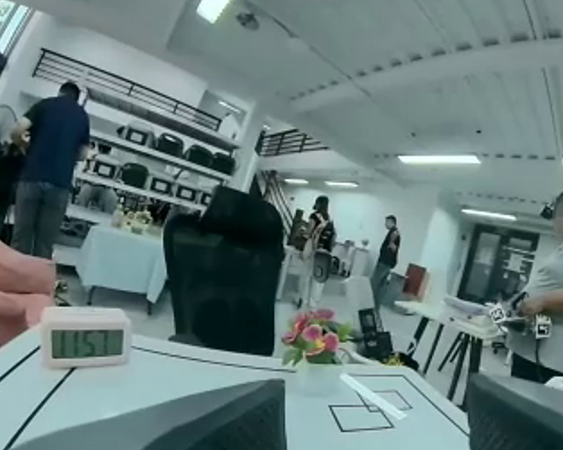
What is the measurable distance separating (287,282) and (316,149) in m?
2.48

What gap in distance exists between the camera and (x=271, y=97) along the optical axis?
3849 millimetres

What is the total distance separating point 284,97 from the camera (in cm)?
392.3

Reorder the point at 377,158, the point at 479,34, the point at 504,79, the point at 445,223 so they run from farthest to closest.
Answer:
the point at 377,158
the point at 445,223
the point at 504,79
the point at 479,34

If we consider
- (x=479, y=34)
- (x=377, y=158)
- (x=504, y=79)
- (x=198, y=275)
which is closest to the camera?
(x=198, y=275)

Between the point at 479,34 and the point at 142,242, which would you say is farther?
the point at 142,242

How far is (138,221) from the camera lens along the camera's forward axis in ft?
8.47

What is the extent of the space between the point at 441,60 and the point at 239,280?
2.38 metres

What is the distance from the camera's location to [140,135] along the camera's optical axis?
2890 millimetres

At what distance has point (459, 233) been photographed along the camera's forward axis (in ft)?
12.60

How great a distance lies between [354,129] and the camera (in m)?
4.14

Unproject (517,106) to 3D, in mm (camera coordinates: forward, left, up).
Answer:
(1941, -2222, 1309)

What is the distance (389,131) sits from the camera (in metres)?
3.73

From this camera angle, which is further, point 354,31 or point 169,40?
point 169,40

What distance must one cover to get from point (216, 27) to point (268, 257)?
112.41 inches

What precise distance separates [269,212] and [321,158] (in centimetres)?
403.2

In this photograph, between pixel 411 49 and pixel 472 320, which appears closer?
pixel 472 320

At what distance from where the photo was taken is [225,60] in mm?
3400

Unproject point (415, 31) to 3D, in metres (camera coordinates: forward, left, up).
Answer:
(1.832, -0.959, 1.653)

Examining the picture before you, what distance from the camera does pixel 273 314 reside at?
1.13 meters

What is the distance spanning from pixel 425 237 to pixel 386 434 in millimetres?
3989

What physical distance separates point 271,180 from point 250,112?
206.4cm

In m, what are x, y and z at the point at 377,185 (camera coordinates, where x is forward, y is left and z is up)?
(4.668, -1.678, 0.745)
